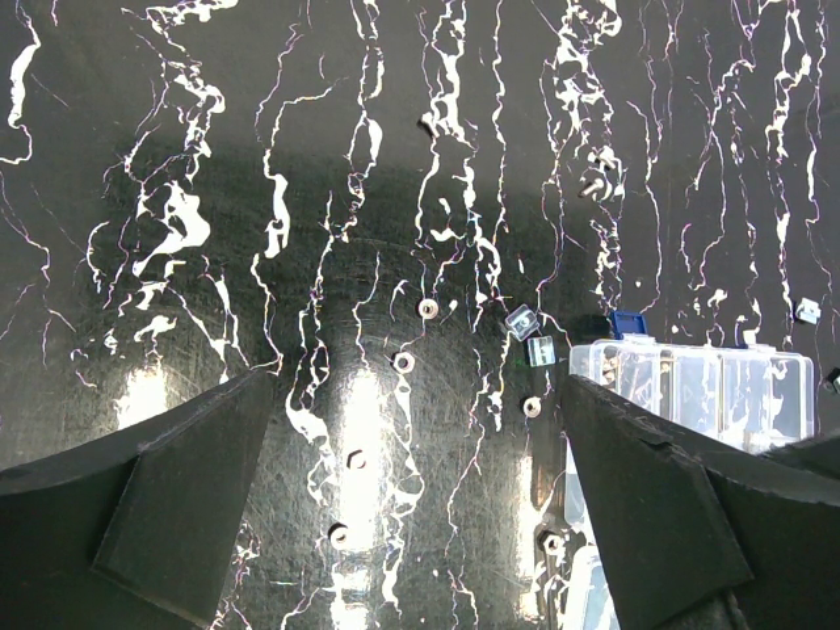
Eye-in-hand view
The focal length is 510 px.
The washer near (403,361) lies at roughly 33.3 centimetres from the camera.
To be in line with the washer near (403,361), the fingertips should slide 1.1 centimetres to the left.
